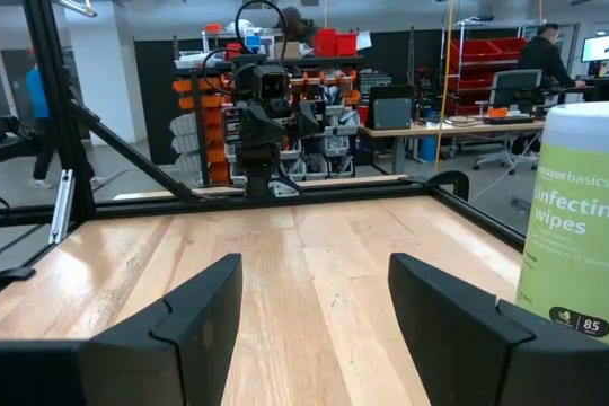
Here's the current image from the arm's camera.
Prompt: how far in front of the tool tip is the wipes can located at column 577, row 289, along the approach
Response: 0.163 m

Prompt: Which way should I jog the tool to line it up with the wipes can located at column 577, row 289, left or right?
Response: right

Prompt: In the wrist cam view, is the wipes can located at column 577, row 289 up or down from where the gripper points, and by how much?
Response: down: 0.118 m

